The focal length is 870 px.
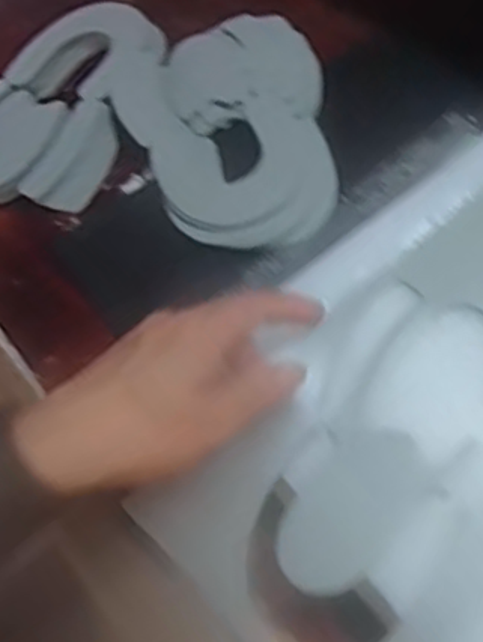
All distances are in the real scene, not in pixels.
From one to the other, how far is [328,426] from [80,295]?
0.874 feet

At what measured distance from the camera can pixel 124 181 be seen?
22.90 inches

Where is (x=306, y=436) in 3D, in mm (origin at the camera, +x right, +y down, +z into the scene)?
(31, 53, 401)

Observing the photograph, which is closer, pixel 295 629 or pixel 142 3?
pixel 295 629

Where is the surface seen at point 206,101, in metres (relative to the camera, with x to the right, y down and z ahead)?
(-0.022, -0.147, 0.583)

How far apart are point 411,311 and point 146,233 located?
23.1 cm

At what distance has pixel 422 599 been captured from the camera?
353 millimetres

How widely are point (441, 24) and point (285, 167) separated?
33.3 cm

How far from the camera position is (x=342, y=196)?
1.726 ft

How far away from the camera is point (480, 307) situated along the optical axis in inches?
16.39

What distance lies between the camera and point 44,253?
57.8 centimetres

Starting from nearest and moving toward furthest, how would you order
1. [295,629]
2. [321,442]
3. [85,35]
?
[295,629] → [321,442] → [85,35]

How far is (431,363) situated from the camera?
40.8 centimetres

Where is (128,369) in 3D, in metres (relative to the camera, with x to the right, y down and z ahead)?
(-0.044, 0.019, 0.360)

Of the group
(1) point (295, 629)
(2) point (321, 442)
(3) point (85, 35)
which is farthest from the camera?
(3) point (85, 35)

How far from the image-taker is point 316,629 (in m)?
0.362

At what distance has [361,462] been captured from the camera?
0.392 metres

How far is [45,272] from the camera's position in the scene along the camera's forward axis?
0.584 meters

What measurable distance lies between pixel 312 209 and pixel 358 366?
0.449 feet

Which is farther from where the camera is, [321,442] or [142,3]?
[142,3]

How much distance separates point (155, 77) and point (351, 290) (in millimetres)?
266

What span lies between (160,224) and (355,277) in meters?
0.192
